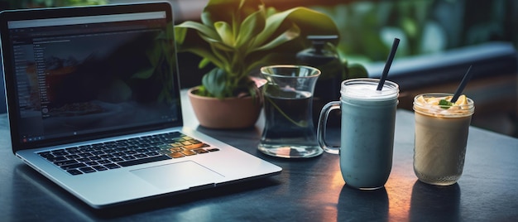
Between the terracotta pot and the laptop trackpad, which is at greater depth?
Answer:
terracotta pot
Tell me how long the laptop keyboard is, end to end. (Unit: feet) Number only.
Answer:
0.8
How long is the iced drink near (x=364, y=132) at its longest point? (Unit: feet) Number only.
Answer:
0.5
In this picture, how far from the camera is the iced drink near (x=364, y=132)? (Unit: feet) Number only.
Answer:
4.6
